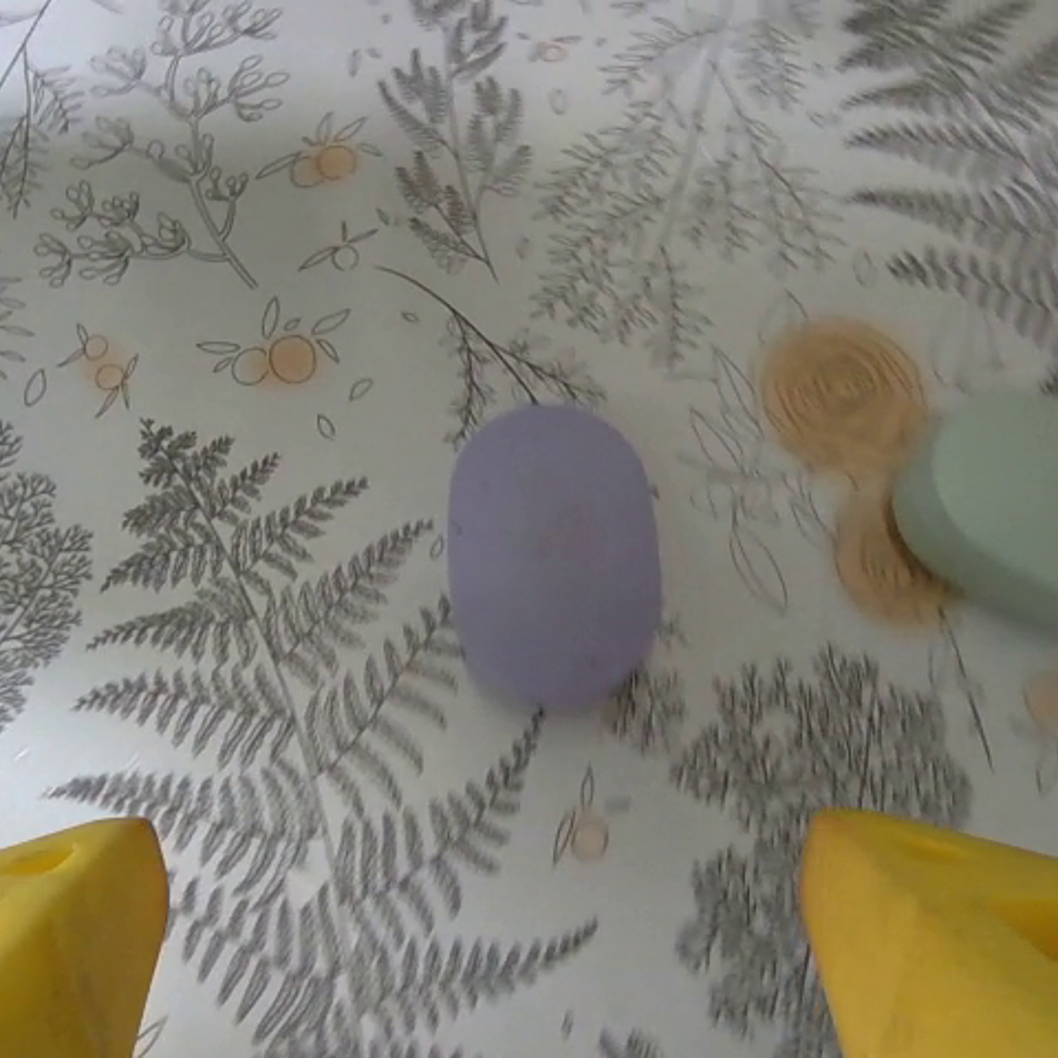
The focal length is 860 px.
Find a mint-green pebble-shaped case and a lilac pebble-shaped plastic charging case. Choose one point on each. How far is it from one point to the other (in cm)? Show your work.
Mint-green pebble-shaped case: at (1052, 519), depth ≈ 16.5 cm
Lilac pebble-shaped plastic charging case: at (554, 554), depth ≈ 16.2 cm
Difference across the image ≈ 9.8 cm
Depth difference = 16.5 - 16.2 = 0.3 cm
Straight-line distance = sqrt(difference across the image^2 + depth difference^2) = sqrt(9.8^2 + 0.3^2) = 9.8 cm
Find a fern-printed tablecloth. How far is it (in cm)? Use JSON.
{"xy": [29, 331], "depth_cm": 20.7}
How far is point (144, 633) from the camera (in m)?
0.184
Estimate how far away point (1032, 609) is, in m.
0.172
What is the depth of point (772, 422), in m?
0.199
